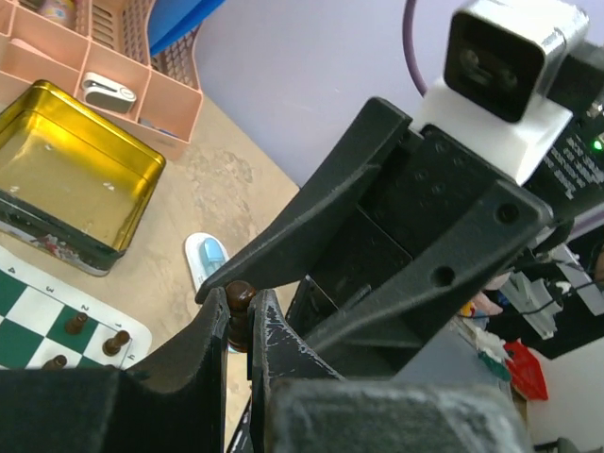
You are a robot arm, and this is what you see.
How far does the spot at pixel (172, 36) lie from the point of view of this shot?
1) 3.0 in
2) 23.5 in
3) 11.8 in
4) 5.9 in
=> 2)
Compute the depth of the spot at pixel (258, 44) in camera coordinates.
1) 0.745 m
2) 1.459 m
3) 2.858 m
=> 1)
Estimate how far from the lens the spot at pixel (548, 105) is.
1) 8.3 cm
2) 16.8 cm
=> 2)
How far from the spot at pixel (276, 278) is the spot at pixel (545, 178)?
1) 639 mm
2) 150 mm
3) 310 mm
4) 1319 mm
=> 2)
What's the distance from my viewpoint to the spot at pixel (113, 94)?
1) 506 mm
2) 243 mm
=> 1)
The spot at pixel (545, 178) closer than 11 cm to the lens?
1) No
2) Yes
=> 1)
